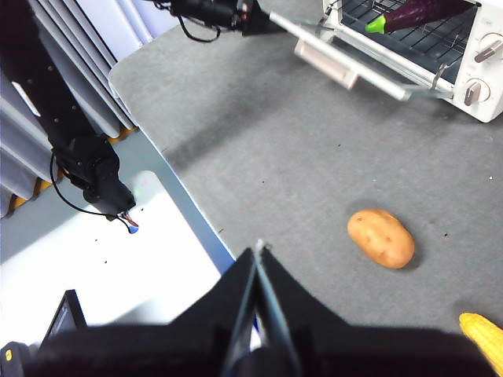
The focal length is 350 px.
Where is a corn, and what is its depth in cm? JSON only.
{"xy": [477, 327], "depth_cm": 40.0}
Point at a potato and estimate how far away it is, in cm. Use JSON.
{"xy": [376, 231], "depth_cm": 45.9}
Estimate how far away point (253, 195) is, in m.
0.59
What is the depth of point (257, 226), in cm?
56.2
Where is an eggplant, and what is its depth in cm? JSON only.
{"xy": [414, 13], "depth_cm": 53.1}
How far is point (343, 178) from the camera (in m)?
0.57
